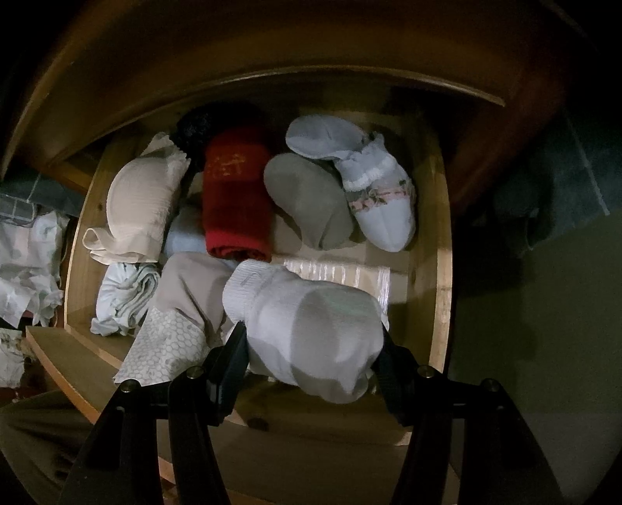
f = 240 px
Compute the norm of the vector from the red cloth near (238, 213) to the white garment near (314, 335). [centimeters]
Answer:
Around 11.3 centimeters.
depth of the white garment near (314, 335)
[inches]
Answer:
Approximately 3.8 inches.
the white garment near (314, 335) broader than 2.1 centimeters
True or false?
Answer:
true
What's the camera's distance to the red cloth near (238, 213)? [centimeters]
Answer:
Its depth is about 16.9 centimeters.
